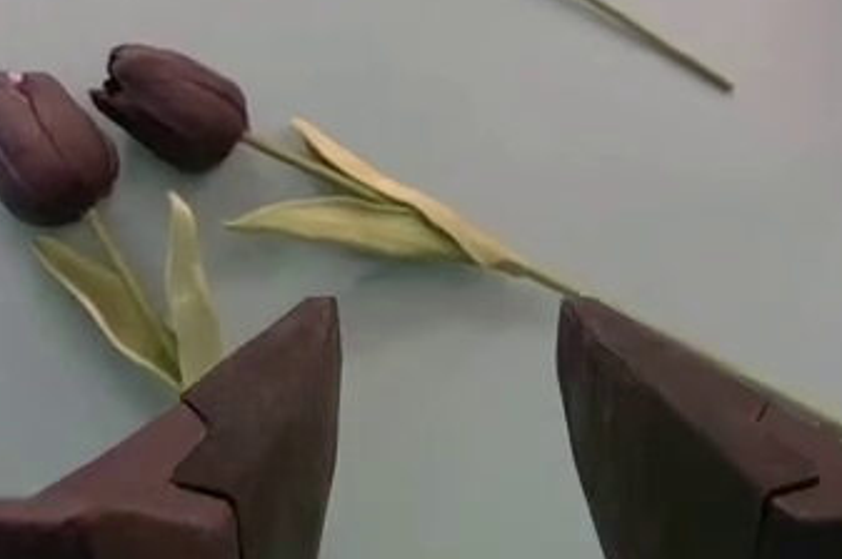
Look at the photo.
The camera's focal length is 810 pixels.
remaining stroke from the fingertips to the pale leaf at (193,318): 101 mm
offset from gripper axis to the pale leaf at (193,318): left 63 mm, then down 51 mm
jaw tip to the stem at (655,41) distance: 308 mm
